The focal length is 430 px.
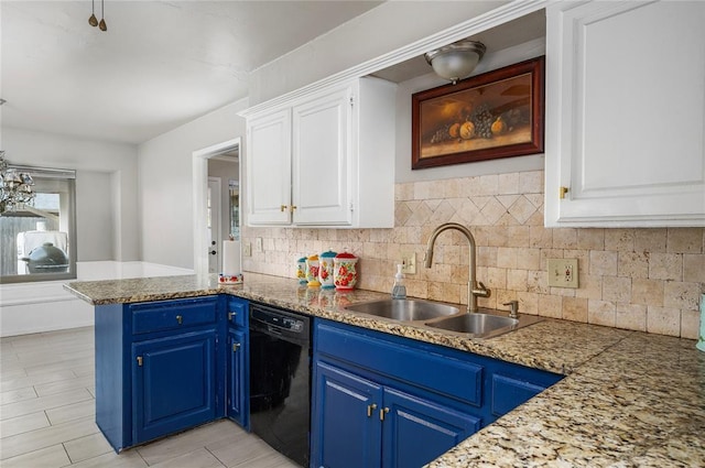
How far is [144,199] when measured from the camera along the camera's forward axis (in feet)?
19.0

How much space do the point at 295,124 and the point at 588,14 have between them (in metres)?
1.67

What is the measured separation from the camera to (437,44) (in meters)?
1.90

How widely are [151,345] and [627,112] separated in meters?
2.44

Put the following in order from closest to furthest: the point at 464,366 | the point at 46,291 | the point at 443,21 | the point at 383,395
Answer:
the point at 464,366 → the point at 383,395 → the point at 443,21 → the point at 46,291

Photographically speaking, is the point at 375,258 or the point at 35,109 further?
the point at 35,109

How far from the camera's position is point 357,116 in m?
2.29

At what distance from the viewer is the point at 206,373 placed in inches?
102

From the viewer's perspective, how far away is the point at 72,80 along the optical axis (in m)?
3.55

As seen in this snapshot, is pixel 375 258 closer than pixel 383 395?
No

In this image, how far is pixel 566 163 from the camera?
1.48 metres

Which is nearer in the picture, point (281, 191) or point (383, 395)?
point (383, 395)

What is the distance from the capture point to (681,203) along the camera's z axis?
4.09ft

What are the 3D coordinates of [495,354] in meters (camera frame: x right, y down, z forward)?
(0.45, 0.38, 1.35)

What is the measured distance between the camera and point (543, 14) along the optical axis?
5.32 feet

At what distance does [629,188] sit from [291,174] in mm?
1867

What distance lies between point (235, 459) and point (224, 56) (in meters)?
2.64

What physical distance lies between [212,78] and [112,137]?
2.74 metres

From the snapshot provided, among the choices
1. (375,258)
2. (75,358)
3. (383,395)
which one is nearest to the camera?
(383,395)

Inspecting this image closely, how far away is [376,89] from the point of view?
233 centimetres

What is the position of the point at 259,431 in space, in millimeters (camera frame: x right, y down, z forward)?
(-529, 1120, 2439)

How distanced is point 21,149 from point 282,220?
14.0 ft

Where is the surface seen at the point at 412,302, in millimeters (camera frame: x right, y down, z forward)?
(312, 355, 2230)
